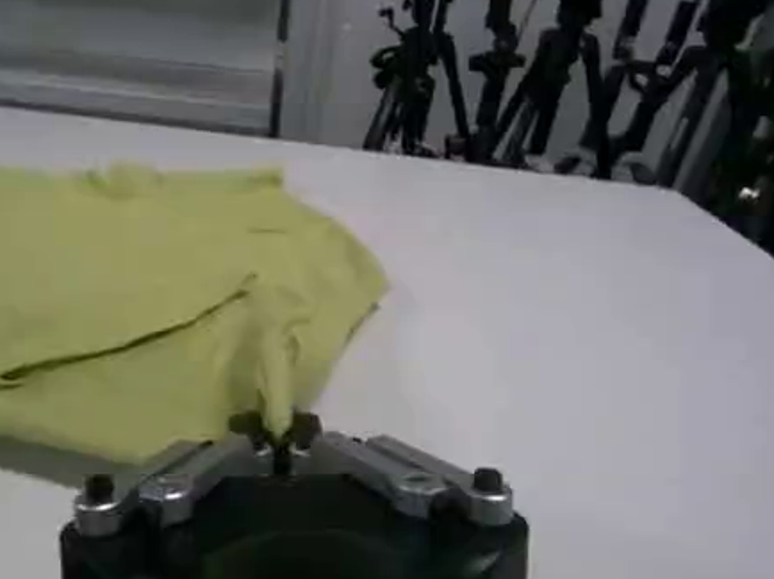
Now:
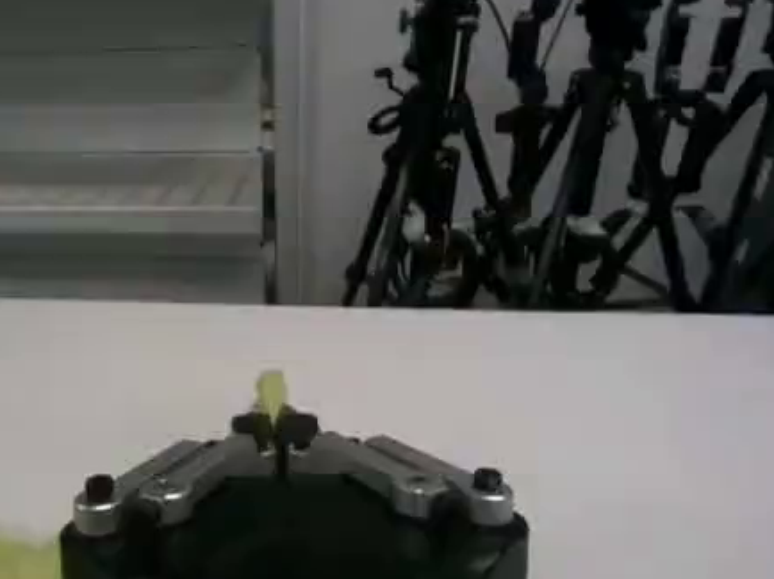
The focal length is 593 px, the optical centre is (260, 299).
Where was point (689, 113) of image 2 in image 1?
[641, 80]
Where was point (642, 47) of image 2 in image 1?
[598, 14]
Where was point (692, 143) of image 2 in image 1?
[643, 108]
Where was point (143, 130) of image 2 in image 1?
[181, 44]
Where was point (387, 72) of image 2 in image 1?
[390, 12]
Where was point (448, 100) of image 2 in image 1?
[429, 33]
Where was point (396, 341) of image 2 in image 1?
[339, 161]
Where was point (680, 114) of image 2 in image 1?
[633, 80]
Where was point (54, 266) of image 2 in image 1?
hidden
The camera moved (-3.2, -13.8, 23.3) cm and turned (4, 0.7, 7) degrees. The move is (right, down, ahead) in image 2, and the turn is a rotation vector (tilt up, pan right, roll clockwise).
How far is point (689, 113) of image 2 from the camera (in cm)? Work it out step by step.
Same point in image 1: (641, 80)
Lens distortion: small
Corrected for the turn = (641, 80) rotated by (-4, -0.7, -7) degrees = (595, 85)
Parallax in x = 595 - 689 = -94 px
Pixels from centre = 595 - 260 = 335 px
Depth = (focal length × move right - pixels from centre × move ahead) / parallax = (593 × (-3.2) - 335 × 23.3) / (-94) = (-1897.6 - 7805.5) / (-94) = -9703.1 / (-94) = 103.2 cm
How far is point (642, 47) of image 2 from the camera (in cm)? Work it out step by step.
Same point in image 1: (598, 14)
Lens distortion: small
Corrected for the turn = (598, 14) rotated by (-4, -0.7, -7) degrees = (545, 28)
Parallax in x = 545 - 642 = -97 px
Pixels from centre = 545 - 260 = 285 px
Depth = (focal length × move right - pixels from centre × move ahead) / parallax = (593 × (-3.2) - 285 × 23.3) / (-97) = (-1897.6 - 6640.5) / (-97) = -8538.1 / (-97) = 88.0 cm
